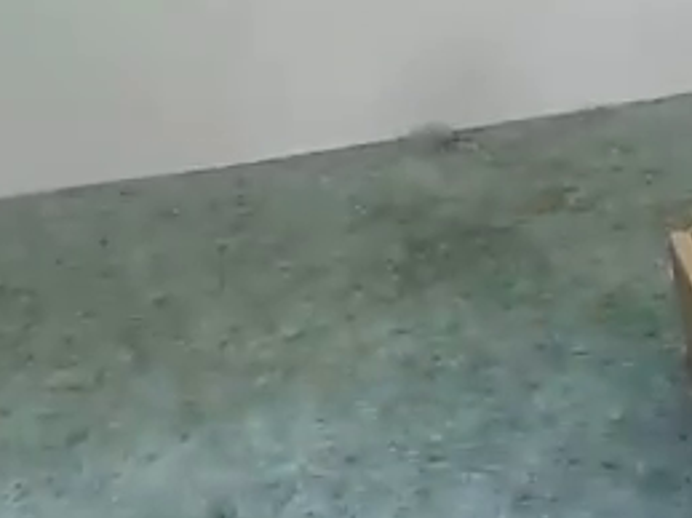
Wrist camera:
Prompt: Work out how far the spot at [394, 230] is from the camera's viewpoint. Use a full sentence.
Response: The depth of the spot at [394, 230] is 41.8 centimetres.

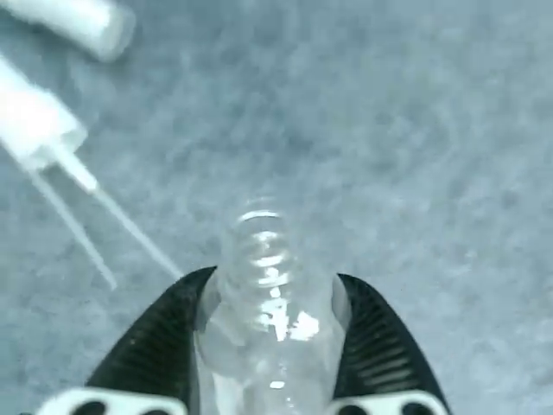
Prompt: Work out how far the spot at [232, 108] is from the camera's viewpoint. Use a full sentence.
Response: The depth of the spot at [232, 108] is 13.8 centimetres.

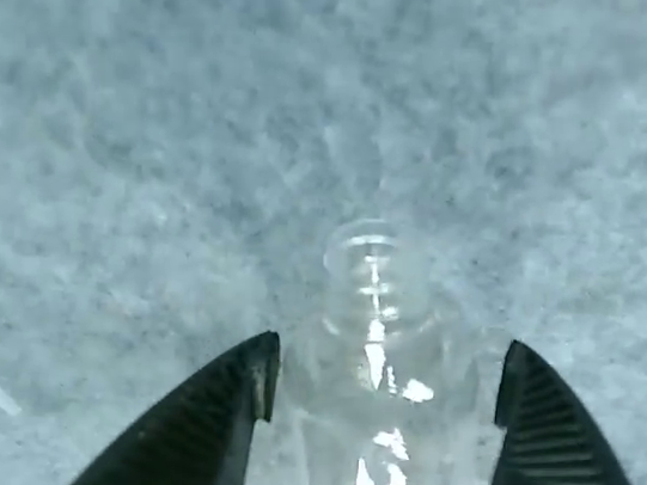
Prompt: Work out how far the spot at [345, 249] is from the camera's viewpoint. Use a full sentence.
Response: The depth of the spot at [345, 249] is 12.7 centimetres.

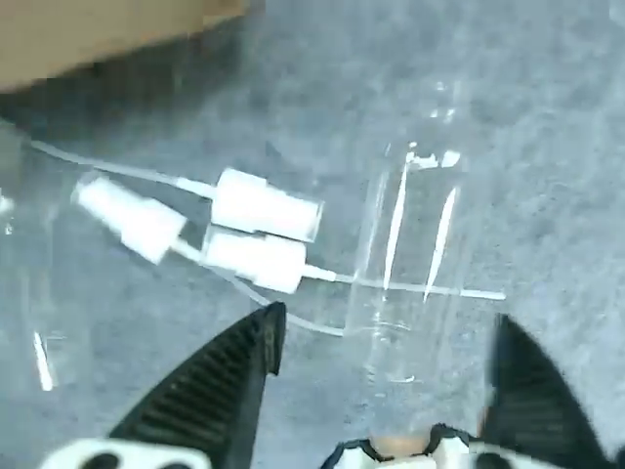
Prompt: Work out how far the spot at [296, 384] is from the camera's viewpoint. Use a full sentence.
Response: The depth of the spot at [296, 384] is 22.5 centimetres.

